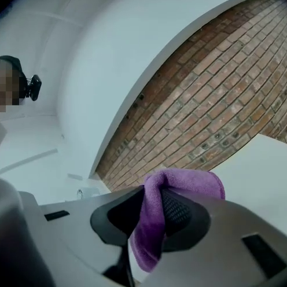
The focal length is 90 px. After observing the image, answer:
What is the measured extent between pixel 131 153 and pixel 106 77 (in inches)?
24.90

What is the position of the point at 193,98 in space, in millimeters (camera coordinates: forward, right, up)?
(419, 283, 263)

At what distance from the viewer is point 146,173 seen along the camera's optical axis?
0.730 metres

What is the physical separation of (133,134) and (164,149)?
0.277 m

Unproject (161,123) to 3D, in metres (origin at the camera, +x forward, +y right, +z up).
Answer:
(0.559, 0.120, 0.132)

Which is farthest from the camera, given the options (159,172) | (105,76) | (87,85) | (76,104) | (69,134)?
(69,134)

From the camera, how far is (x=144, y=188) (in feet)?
0.323

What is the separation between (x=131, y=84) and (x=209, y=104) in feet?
1.469

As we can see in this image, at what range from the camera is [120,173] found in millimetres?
932

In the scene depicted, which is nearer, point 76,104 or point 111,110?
point 111,110

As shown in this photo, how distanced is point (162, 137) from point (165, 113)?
15.9cm

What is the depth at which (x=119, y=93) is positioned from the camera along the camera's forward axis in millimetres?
490

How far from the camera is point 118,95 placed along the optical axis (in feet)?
1.634

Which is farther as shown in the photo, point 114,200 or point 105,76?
point 105,76

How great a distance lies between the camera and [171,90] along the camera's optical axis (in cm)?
47.0

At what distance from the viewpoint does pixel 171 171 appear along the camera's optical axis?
0.325ft

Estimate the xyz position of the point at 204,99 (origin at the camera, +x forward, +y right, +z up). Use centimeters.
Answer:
(39.0, 33.7, 24.7)

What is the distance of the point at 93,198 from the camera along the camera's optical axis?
0.217 ft

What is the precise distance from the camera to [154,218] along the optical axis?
89 millimetres

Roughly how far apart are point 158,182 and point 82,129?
3.377ft

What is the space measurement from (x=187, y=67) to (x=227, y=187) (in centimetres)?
67.0

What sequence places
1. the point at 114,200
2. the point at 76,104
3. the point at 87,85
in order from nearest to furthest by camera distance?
the point at 114,200
the point at 87,85
the point at 76,104

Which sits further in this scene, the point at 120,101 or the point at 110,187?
the point at 110,187
